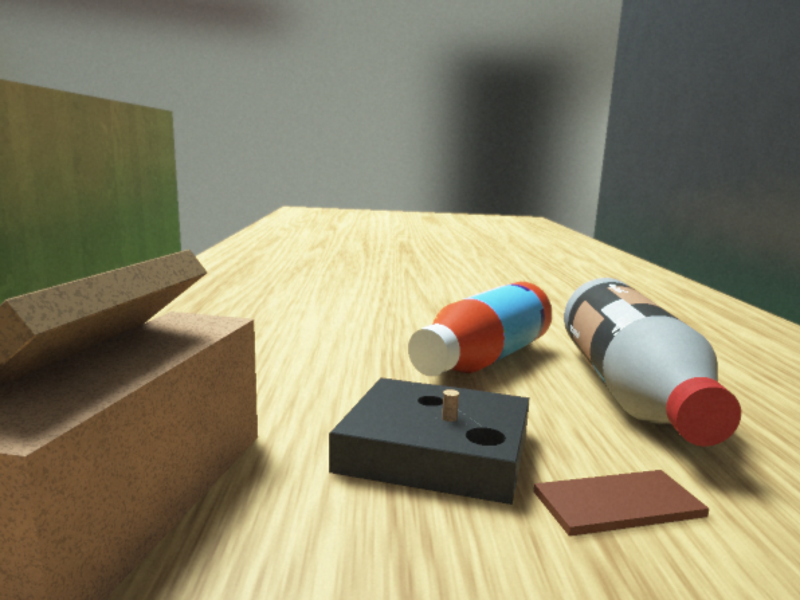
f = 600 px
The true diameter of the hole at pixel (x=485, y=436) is 2 cm.
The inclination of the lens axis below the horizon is 14 degrees.
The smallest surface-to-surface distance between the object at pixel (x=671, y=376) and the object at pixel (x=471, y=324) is 1 cm.
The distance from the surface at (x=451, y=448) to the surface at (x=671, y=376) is 12 cm.
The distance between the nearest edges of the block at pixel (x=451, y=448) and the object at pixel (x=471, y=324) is 3 cm.
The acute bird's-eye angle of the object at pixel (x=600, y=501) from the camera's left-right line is 13 degrees.
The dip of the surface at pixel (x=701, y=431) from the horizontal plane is 90 degrees.
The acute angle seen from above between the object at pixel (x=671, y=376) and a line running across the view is 87 degrees.
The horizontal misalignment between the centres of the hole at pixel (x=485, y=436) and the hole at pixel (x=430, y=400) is 4 cm.
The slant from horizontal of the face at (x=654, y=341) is 38 degrees.
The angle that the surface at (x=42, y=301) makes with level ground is 51 degrees.
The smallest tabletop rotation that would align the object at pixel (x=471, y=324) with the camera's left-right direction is 53 degrees.
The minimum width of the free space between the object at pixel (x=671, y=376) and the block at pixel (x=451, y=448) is 5 cm.
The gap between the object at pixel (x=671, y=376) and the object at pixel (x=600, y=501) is 2 cm.
